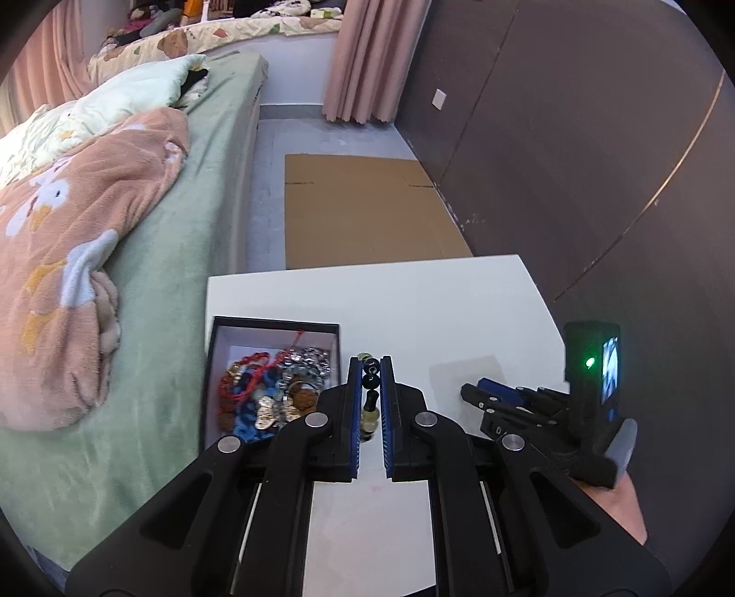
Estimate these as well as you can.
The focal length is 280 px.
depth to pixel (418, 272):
35.2 cm
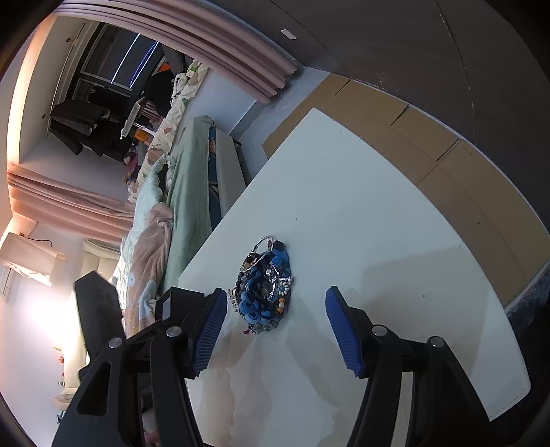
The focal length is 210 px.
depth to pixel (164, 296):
33.4 cm
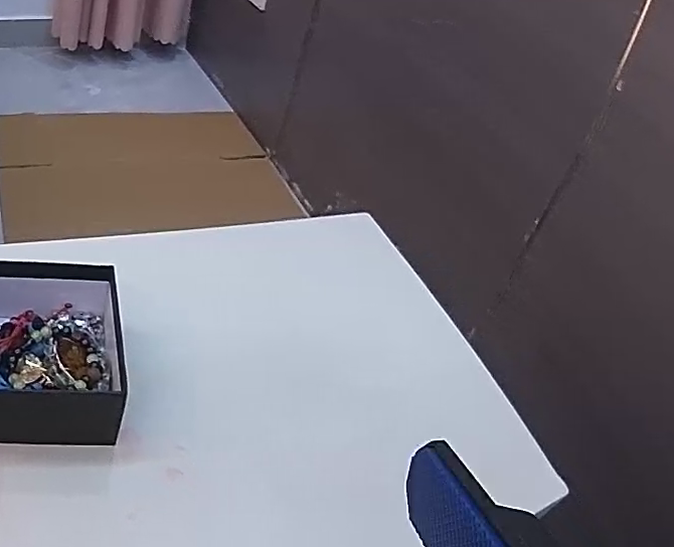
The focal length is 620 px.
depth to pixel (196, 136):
157.4 cm
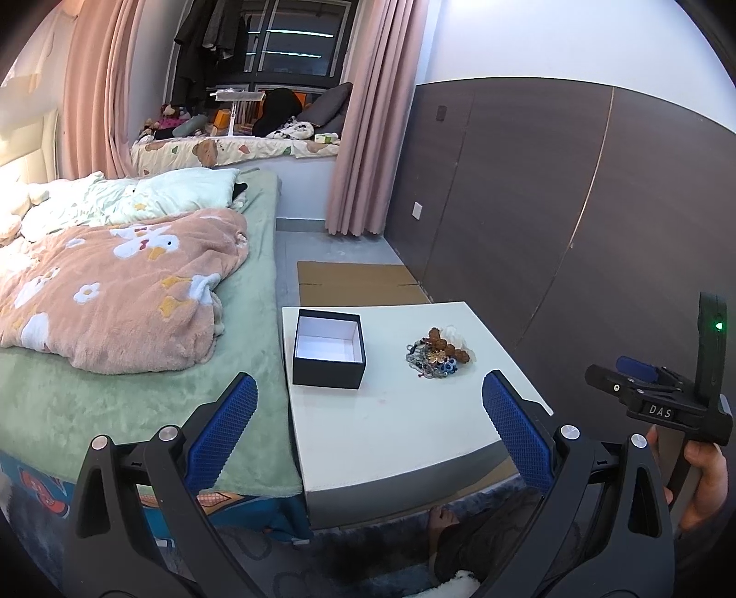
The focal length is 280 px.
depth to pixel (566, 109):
62.3 cm
